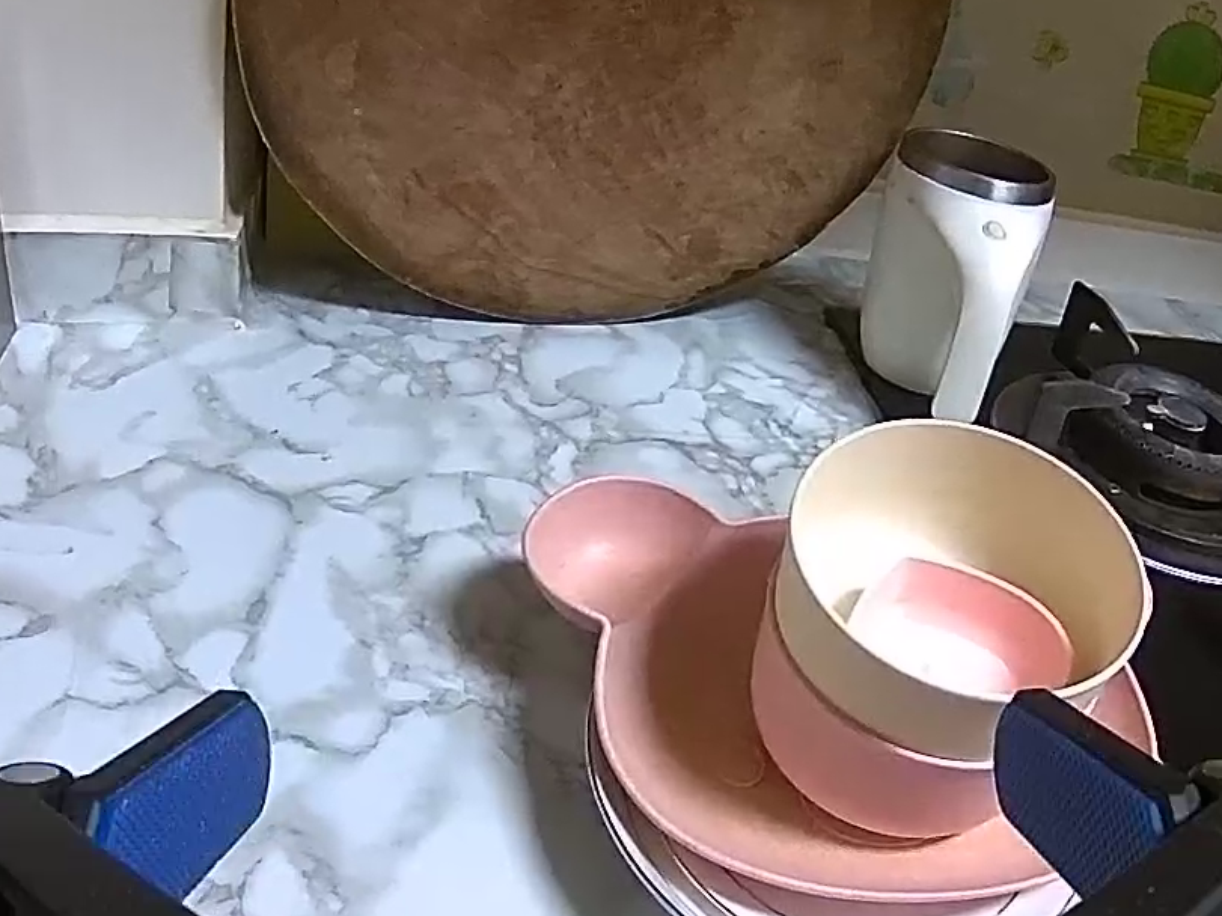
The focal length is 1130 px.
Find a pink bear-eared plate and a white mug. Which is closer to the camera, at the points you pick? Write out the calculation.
Pink bear-eared plate: at (648, 633), depth ≈ 38.1 cm
White mug: at (957, 279), depth ≈ 55.1 cm
Depths: 38.1 < 55.1
Answer: pink bear-eared plate
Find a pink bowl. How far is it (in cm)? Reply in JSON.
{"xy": [859, 754], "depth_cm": 31.0}
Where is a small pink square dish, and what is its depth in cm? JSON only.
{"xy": [965, 618], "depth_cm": 35.3}
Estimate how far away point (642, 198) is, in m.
0.611
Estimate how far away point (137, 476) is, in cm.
46.9
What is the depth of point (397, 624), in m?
0.423
